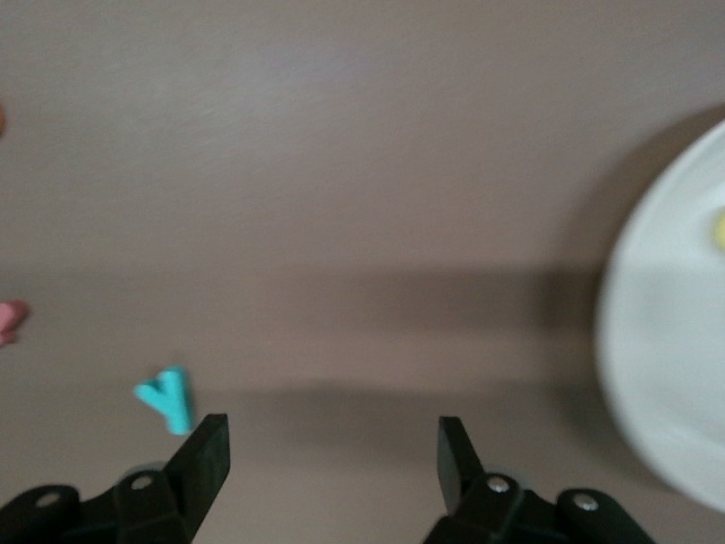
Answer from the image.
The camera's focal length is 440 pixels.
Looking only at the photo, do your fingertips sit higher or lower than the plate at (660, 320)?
In the photo, the fingertips appear lower than the plate at (660, 320).
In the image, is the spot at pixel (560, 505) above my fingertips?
No.
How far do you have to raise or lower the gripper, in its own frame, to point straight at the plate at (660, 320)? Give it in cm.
It's 3.3 cm up in the gripper's frame.
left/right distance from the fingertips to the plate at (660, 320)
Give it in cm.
From here, 15.0 cm to the right.
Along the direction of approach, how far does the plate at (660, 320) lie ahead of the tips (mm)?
It's 43 mm.
